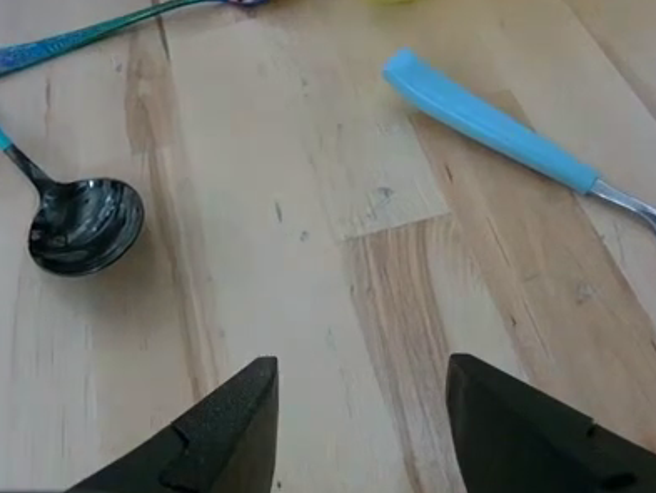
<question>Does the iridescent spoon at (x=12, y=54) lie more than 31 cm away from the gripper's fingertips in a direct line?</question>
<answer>no</answer>
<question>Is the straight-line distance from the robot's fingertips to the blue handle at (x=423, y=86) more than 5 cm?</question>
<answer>yes</answer>
